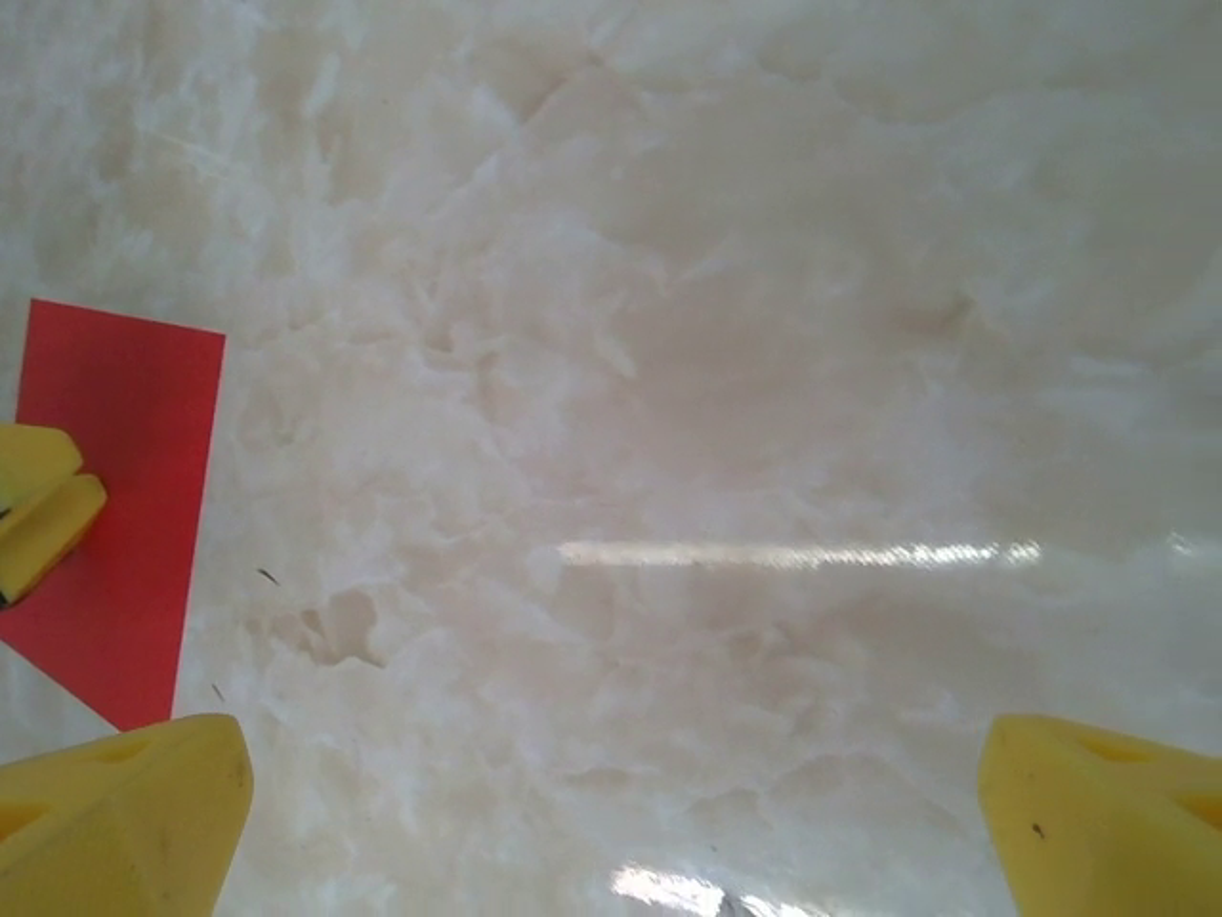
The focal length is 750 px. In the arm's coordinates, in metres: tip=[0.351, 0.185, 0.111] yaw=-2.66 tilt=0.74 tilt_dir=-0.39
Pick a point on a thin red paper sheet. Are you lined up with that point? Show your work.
Thin red paper sheet: pixel (128, 386)
Going straight down, the gripper lands at: (826, 648)
Error right in the picture ≈ -0.310 m
Error up in the picture ≈ 0.096 m
Picture right, in the arm's axes = (cos(yaw), sin(yaw)) = (cos(-2.66), sin(-2.66)) = (-0.886, -0.463)
Picture up, in the arm's axes = (-sin(yaw), cos(yaw)) = (0.463, -0.886)
Move = error right × picture right + error up × picture up = -0.310 × (-0.886, -0.463) + 0.096 × (0.463, -0.886) = (0.319, 0.058) m
Goal = tip + move = (0.351, 0.185) + (0.319, 0.058) = (0.670, 0.243) m
Distance to move = √(0.319² + 0.058²) = 0.324 m
Lined up (within 0.02 m)? 0.324 ≥ 0.02, so no
